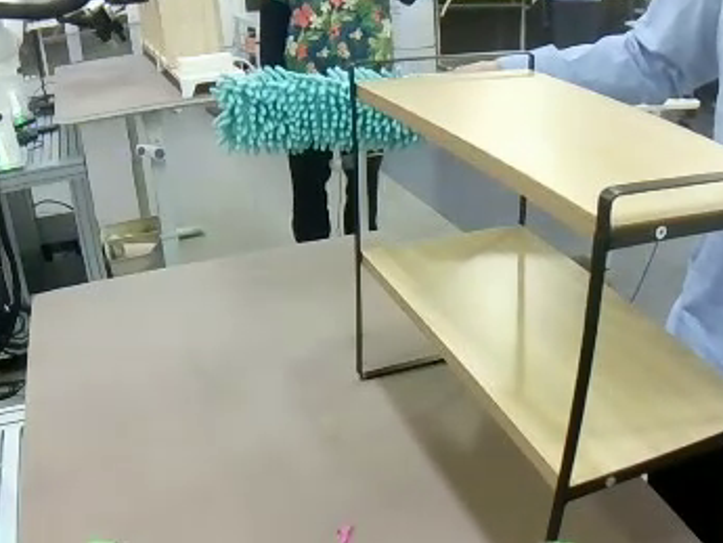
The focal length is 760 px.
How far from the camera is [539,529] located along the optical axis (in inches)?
25.48

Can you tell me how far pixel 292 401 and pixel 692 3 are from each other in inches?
25.36

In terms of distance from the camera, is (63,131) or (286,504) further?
(63,131)

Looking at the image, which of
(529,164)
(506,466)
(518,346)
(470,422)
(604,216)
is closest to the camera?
(604,216)

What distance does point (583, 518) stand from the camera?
0.654m

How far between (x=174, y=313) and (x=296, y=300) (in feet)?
0.556

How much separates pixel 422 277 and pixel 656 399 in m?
0.268

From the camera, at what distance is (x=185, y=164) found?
4.384 meters

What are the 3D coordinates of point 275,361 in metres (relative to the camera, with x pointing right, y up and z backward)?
(-0.103, -0.109, -0.907)

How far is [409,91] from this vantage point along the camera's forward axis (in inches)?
26.87

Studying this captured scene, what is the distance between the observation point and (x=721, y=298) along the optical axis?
76.2cm

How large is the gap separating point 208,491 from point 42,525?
167 mm

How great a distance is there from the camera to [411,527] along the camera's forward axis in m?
0.654

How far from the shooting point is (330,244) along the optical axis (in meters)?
1.205

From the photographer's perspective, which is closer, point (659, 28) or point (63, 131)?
point (659, 28)

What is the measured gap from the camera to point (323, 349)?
0.931m

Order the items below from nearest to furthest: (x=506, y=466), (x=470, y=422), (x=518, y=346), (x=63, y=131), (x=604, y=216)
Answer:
(x=604, y=216), (x=518, y=346), (x=506, y=466), (x=470, y=422), (x=63, y=131)

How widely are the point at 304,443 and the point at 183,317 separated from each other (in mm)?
330

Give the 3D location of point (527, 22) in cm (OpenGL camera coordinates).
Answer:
(149.2, 221.0, -638.9)

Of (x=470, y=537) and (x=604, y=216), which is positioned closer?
(x=604, y=216)

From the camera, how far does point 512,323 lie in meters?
0.658

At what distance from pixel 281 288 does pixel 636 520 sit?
1.988 ft

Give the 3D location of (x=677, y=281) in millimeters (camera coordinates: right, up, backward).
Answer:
(1343, -26, -3027)
